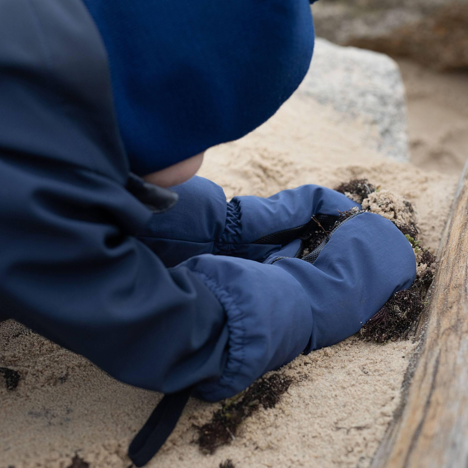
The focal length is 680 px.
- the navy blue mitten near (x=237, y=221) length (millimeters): 204
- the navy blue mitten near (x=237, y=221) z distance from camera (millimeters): 633
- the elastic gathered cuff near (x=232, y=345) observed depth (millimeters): 474
